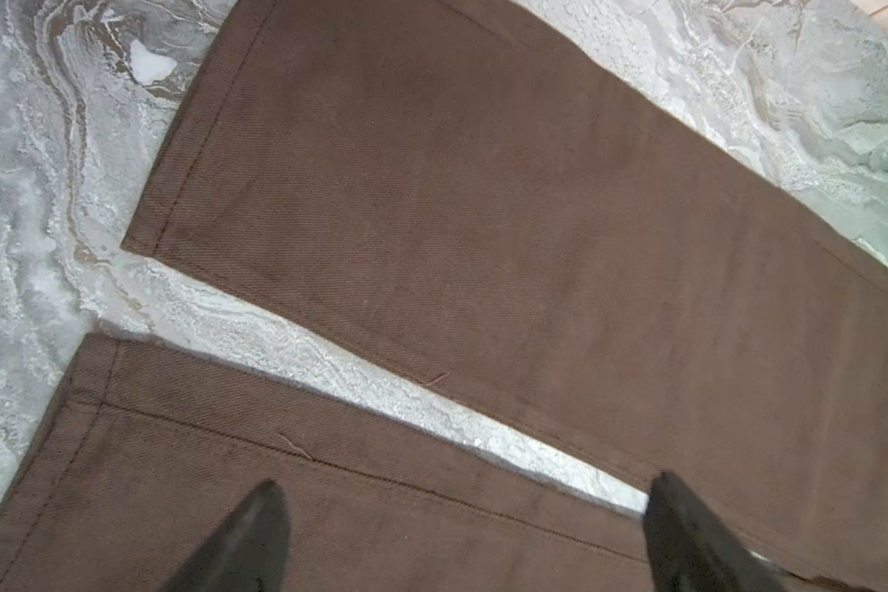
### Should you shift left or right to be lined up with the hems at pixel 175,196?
left

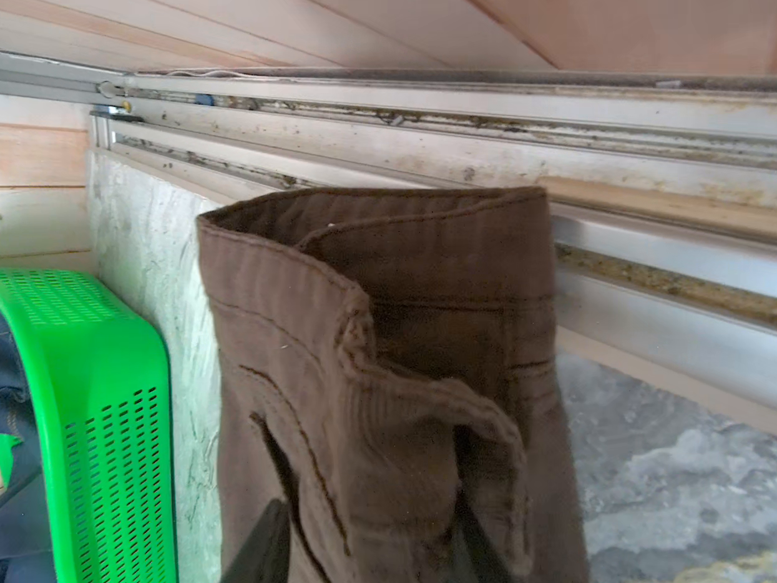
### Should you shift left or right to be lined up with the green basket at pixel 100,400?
left

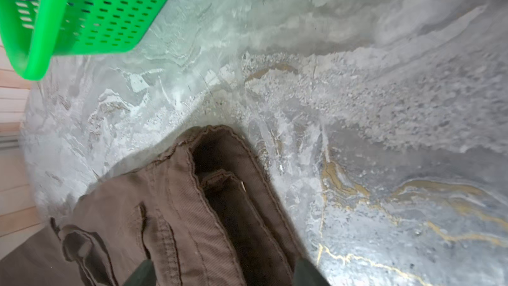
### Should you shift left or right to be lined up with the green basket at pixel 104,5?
left

